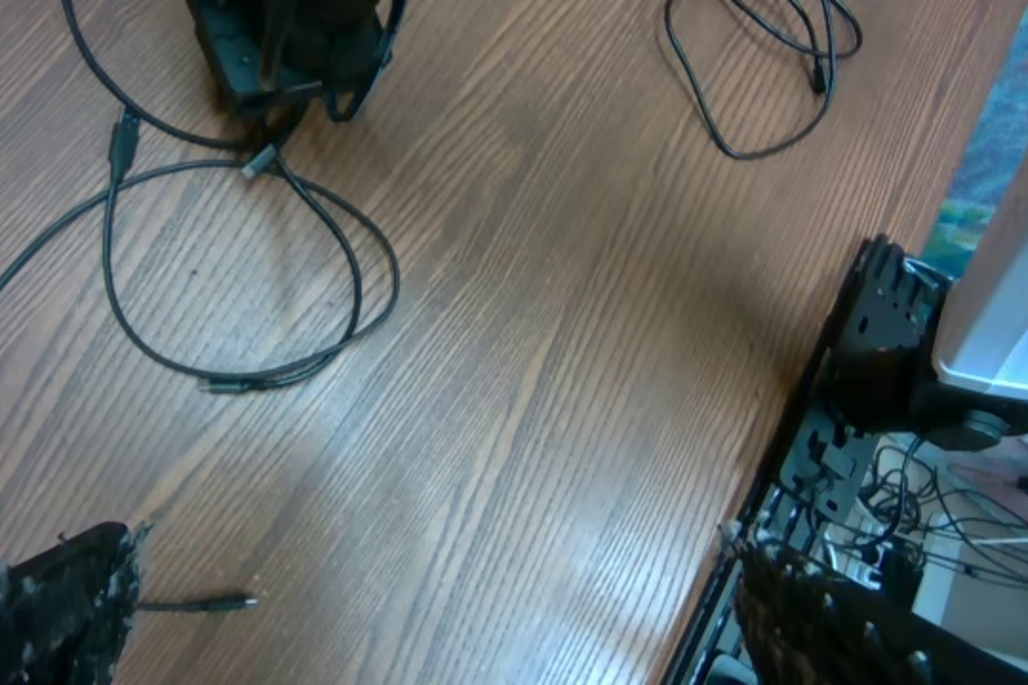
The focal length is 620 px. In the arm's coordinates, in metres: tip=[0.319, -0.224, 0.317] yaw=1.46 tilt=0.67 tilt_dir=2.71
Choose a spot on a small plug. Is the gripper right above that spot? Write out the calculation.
Small plug: pixel (124, 143)
Spot straight below the gripper: (322, 479)
Offset right in the picture ~ -0.139 m
Offset up in the picture ~ 0.216 m
Picture right, in the arm's axes = (cos(yaw), sin(yaw)) = (cos(1.46), sin(1.46)) = (0.111, 0.994)
Picture up, in the arm's axes = (-sin(yaw), cos(yaw)) = (-0.994, 0.111)
Move = offset right * picture right + offset up * picture up = -0.139 * (0.111, 0.994) + 0.216 * (-0.994, 0.111) = (-0.230, -0.114) m
Target = tip + move = (0.319, -0.224) + (-0.230, -0.114) = (0.089, -0.338) m
Length of the move = sqrt((-0.230)**2 + (-0.114)**2) = 0.257 m
Lined up (within 0.02 m)? 0.257 >= 0.02, so no
